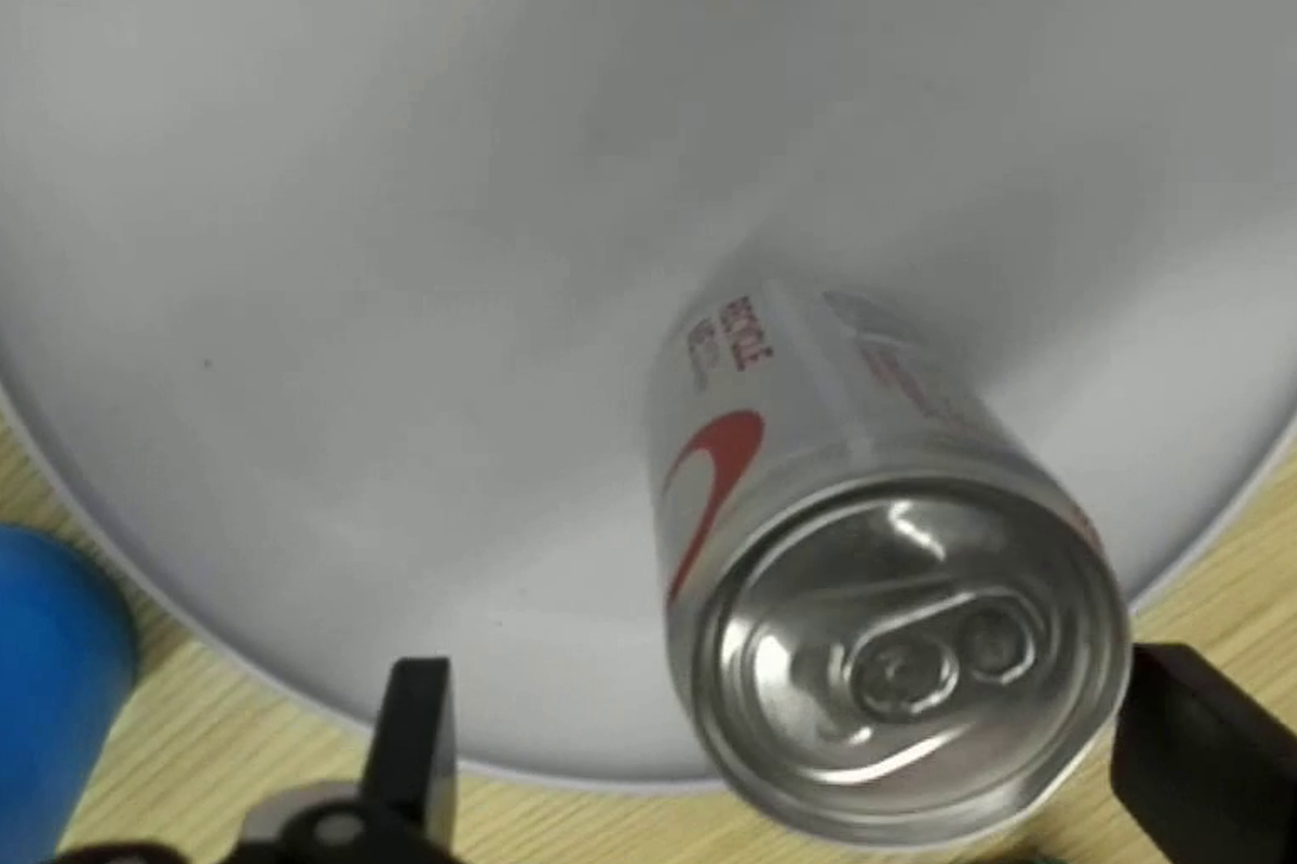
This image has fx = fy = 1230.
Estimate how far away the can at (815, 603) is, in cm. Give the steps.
True size ≈ 5.2 cm
Endpoints: (691, 719), (1003, 429)
Apparent size = √((1003 − 691)² + (719 − 429)²) = 426 px
Depth = focal length × true size ÷ apparent size = 1230 × 5.2 ÷ 426 = 15.0 cm
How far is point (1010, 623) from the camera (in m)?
0.15
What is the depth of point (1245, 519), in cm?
25.5
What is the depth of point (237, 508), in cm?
25.8
